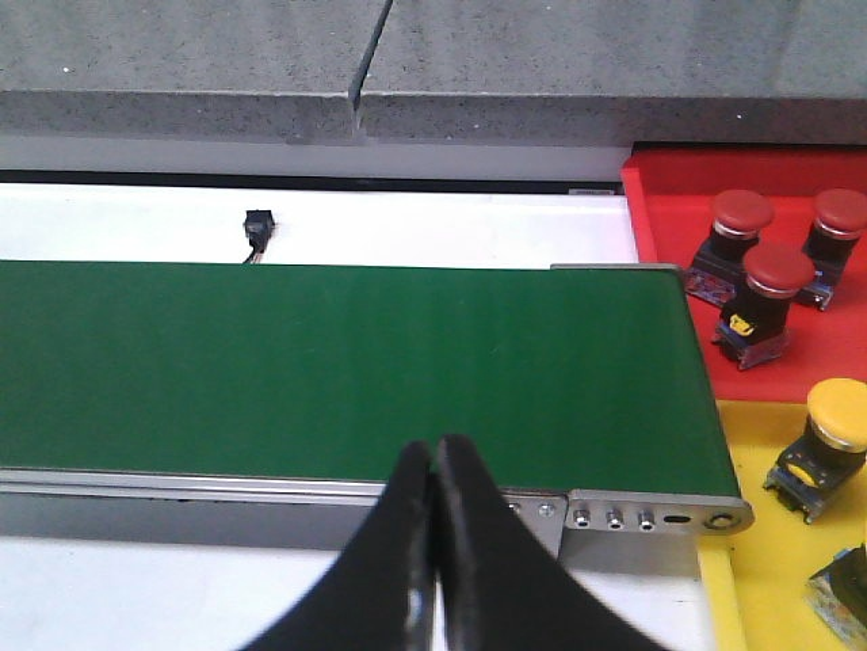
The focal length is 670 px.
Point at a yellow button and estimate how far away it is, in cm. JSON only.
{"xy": [832, 419], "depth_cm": 31.3}
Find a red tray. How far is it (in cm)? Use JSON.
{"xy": [663, 204], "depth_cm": 55.3}
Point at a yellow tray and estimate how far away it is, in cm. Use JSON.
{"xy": [759, 433], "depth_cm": 38.6}
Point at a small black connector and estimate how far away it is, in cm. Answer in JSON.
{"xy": [255, 228], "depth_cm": 53.6}
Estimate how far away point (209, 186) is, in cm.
60.2
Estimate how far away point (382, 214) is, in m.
0.56
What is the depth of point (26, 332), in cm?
38.6
